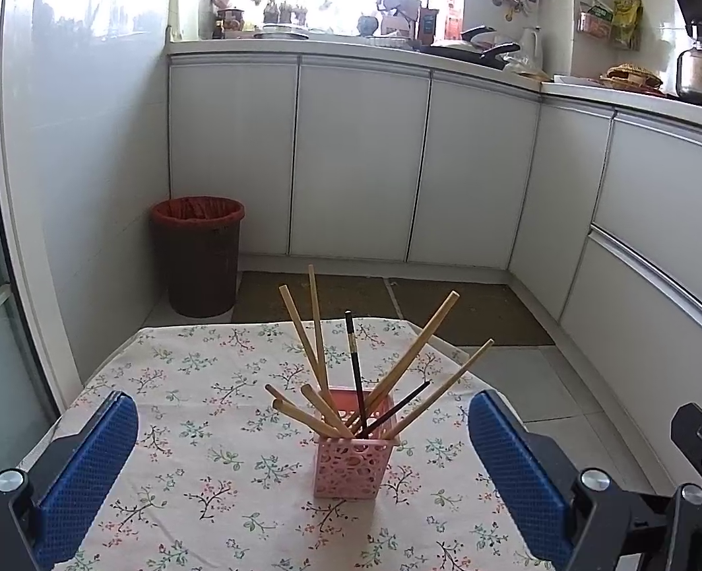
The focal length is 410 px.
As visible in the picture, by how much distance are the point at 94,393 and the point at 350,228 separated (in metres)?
0.989

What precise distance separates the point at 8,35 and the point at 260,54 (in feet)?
2.951

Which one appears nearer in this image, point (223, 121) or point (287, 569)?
point (287, 569)

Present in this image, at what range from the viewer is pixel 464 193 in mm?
1295

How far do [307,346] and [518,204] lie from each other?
118.0 cm

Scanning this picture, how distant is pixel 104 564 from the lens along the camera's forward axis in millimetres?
257

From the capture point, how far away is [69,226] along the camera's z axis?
1.995ft

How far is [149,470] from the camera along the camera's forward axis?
1.218ft

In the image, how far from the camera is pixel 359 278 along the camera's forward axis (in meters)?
1.416

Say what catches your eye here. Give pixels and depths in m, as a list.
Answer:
- pink holder [350,457]: 0.349 m
- dark bin [198,261]: 1.017 m
- bench [200,563]: 0.289 m

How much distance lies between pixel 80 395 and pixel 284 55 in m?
1.027

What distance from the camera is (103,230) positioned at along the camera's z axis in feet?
2.485

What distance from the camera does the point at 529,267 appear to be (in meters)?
1.299

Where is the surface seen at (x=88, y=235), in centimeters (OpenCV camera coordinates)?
(-52.2, -10.0, 68.7)

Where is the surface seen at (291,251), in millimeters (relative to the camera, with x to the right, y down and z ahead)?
(-195, -112, 1341)

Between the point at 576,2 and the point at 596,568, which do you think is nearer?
the point at 596,568

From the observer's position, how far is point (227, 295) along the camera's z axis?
44.86 inches
